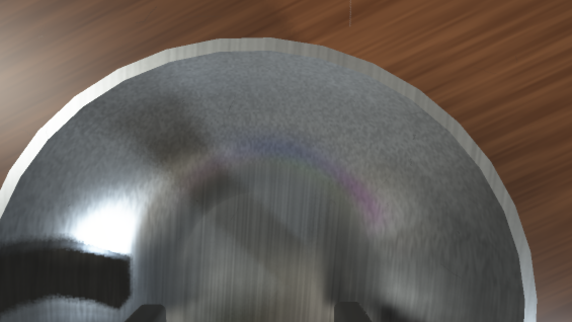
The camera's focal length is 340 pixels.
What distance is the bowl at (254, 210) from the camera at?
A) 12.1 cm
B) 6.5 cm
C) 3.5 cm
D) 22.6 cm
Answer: A
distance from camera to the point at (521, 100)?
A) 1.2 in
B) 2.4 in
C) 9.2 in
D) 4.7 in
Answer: D
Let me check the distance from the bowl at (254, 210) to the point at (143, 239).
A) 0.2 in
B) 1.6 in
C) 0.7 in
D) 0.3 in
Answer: B
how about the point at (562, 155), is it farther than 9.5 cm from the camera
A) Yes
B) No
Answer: A
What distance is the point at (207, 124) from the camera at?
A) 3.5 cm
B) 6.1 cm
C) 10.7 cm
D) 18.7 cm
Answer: C
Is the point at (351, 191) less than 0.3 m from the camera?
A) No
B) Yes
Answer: B
